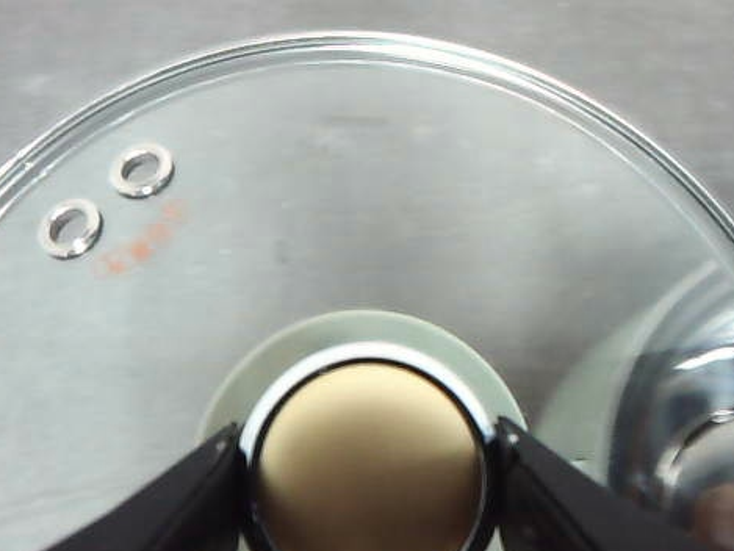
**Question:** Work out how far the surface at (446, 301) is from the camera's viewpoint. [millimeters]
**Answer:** 427 millimetres

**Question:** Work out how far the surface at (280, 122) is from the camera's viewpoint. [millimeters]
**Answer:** 417 millimetres

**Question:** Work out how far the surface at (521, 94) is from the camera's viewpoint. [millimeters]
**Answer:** 210 millimetres

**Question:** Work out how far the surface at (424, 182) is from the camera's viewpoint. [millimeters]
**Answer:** 446 millimetres

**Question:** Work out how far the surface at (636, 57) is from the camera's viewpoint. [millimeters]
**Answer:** 494 millimetres

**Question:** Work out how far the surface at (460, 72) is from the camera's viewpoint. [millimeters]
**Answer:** 213 millimetres

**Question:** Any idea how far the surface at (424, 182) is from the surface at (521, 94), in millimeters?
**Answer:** 236 millimetres

